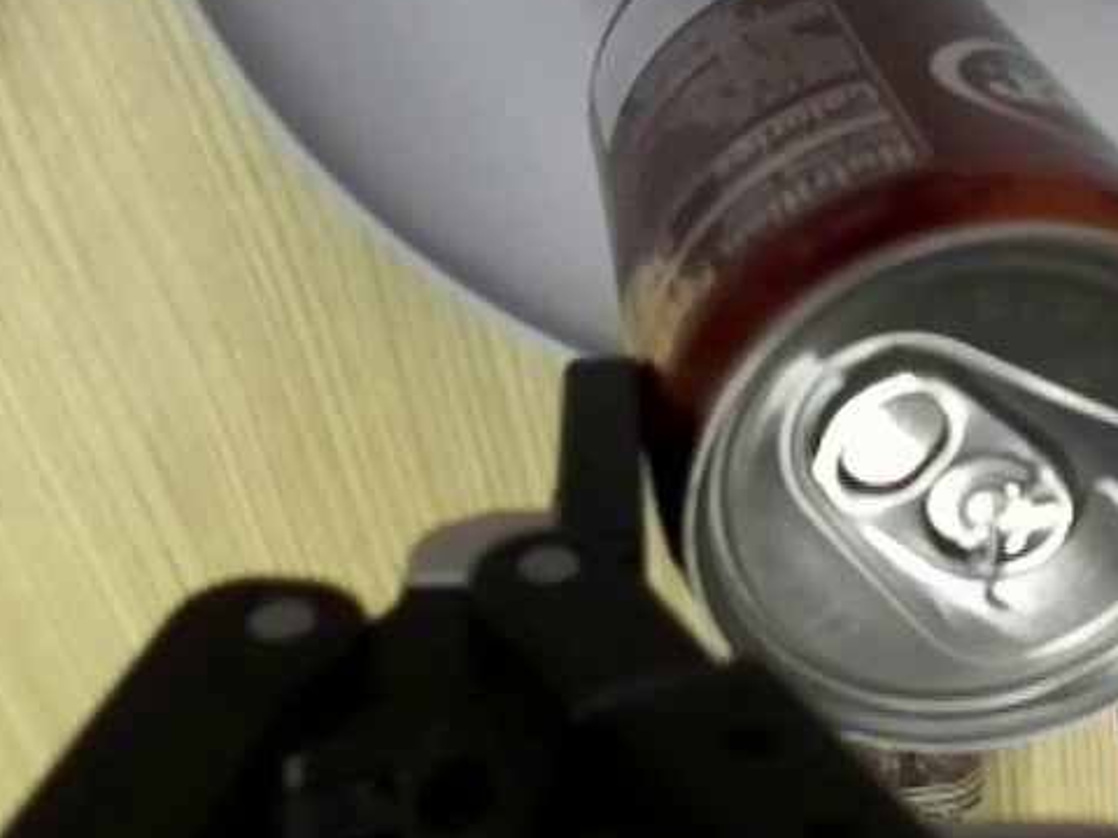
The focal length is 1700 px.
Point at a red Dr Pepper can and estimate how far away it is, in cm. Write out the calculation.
Location: (944, 334)
Endpoints: (675, 535), (1108, 142)
Size in the image = sqrt((1108 - 675)^2 + (535 - 142)^2) = 585 px
Real size ≈ 5.2 cm
Distance from the camera = focal length * real size / size in the image = 1700 * 5.2 / 585 = 15.1 cm
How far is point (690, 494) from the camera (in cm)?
14.4
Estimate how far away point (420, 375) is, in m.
0.325
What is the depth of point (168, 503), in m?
0.347
